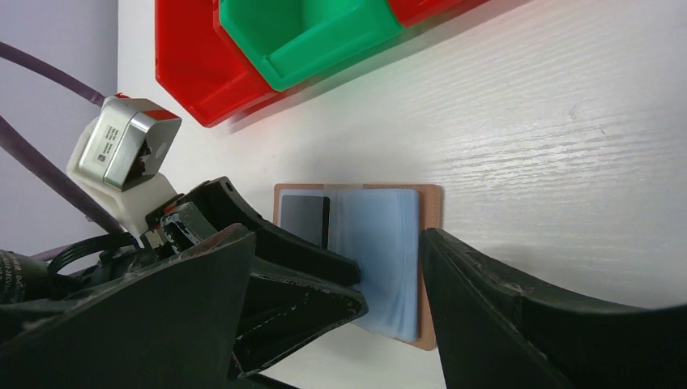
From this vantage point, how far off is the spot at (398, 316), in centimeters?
22.3 cm
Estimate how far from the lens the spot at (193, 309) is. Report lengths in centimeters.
9.2 cm
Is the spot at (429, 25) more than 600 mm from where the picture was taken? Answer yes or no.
no
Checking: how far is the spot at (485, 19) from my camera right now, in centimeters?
20.3 cm
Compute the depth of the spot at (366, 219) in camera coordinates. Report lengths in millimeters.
246 mm
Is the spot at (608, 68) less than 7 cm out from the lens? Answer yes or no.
no
